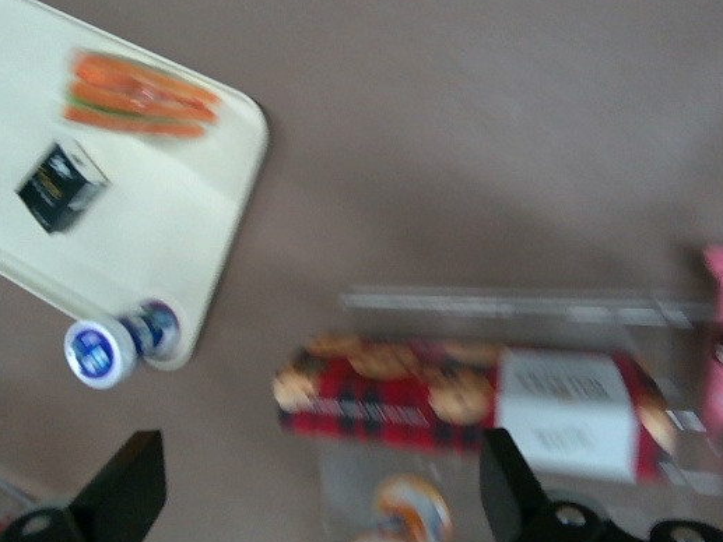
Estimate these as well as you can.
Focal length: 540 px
Q1. Now find how far the surface at x=646, y=467 is from the surface at x=558, y=190.
A1. Best guess: 19.1 centimetres.

Q2. Compute the depth of the surface at x=350, y=511 in camera coordinates.
A2. Roughly 49.2 centimetres from the viewpoint.

Q3. Where along the depth axis is the surface at x=646, y=467, counting from the camera?
A3. Depth: 30.3 centimetres.

Q4. What is the depth value of the surface at x=183, y=514?
A4. The camera is 54.7 centimetres from the surface at x=183, y=514.

Q5. How far off is the surface at x=9, y=125 from the surface at x=350, y=511?
A5. About 49.2 centimetres apart.

Q6. Straight-line distance, the surface at x=265, y=409 to the surface at x=353, y=397?
A6. Roughly 17.9 centimetres.

